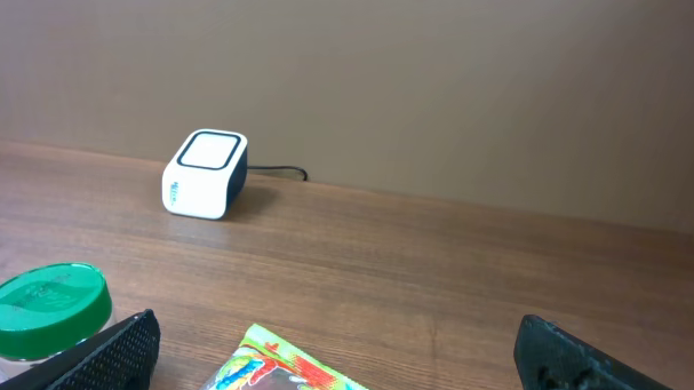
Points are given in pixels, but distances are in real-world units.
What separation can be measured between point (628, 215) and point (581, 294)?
10.86 inches

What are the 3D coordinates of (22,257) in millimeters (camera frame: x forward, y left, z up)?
(382, 346, -67)

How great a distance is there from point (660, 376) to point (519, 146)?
0.343m

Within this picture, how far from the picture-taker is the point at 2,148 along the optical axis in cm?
63.3

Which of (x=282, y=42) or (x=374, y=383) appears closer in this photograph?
(x=374, y=383)

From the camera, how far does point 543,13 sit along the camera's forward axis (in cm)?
50.0

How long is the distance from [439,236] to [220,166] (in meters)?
0.314

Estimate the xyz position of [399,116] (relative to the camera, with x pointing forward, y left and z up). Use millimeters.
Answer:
(580, -82, 123)

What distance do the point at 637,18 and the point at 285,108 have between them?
0.499 metres

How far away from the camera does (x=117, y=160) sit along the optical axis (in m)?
0.637

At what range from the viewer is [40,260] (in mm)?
382

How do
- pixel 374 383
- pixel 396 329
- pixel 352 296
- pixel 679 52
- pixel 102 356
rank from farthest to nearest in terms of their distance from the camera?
pixel 679 52
pixel 352 296
pixel 396 329
pixel 374 383
pixel 102 356

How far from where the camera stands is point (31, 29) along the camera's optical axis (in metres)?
0.578

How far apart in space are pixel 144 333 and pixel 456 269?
40.9cm

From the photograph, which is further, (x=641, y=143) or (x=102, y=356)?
(x=641, y=143)

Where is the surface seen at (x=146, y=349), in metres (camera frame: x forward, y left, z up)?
(0.089, 0.049, -0.038)

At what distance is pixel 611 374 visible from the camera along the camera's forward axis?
6.4 cm

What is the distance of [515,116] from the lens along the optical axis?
563 mm

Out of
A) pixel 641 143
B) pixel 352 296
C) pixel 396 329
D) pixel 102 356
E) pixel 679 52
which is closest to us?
pixel 102 356

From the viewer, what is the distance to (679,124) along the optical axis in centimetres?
54.4

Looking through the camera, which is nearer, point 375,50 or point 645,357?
point 645,357

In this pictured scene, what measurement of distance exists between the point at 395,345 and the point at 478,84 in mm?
398

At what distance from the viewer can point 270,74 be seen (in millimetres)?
573
